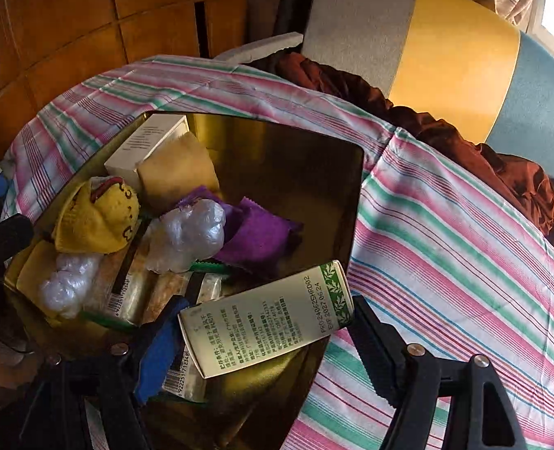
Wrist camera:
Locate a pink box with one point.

Not in frame.

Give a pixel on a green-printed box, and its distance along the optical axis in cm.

(268,324), 9 centimeters

